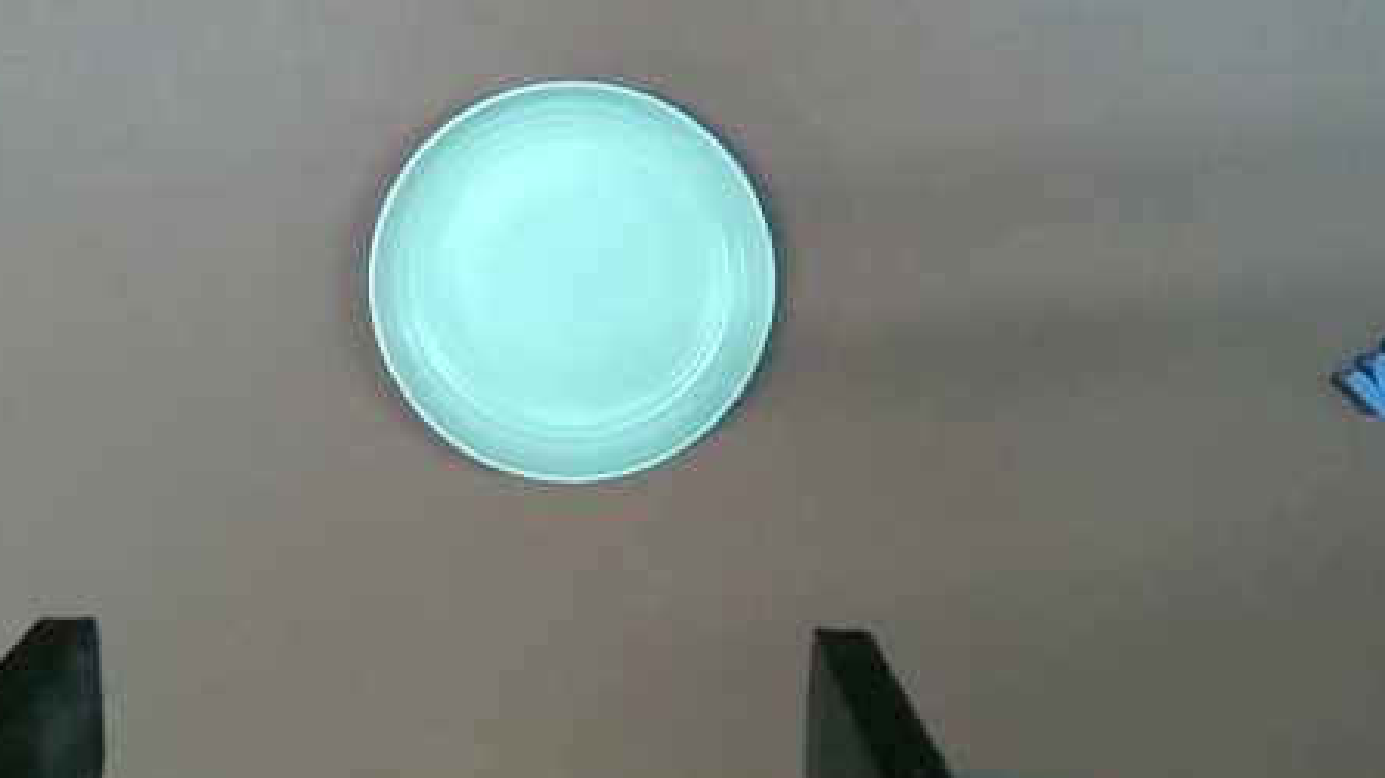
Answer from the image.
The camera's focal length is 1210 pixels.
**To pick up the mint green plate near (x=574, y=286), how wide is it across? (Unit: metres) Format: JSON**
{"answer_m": 0.20}

